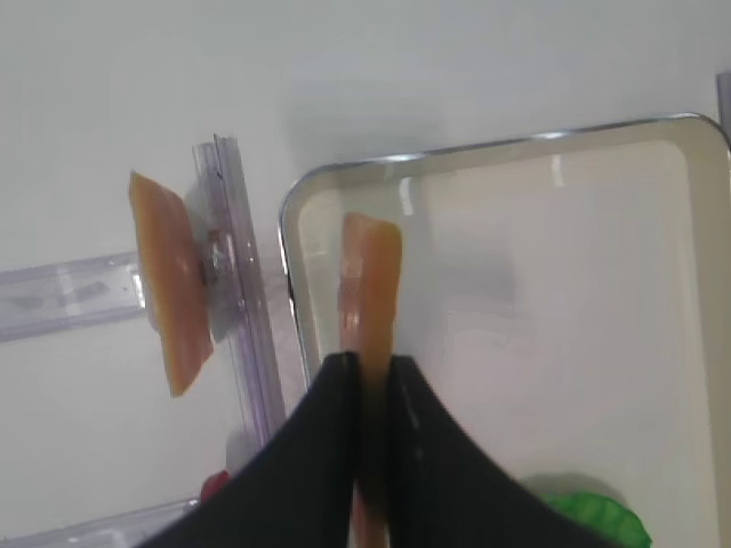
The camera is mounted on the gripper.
Estimate the distance between the camera and the white tray @ (548, 250). (in meters) Format: JSON
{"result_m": 0.325}
Length of the straight line joining the white tray @ (548, 250) and point (369, 136) (meters)? Format: JSON
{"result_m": 0.123}
what is distance of point (441, 352) to the camera
(in meters) Format: JSON
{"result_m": 0.319}
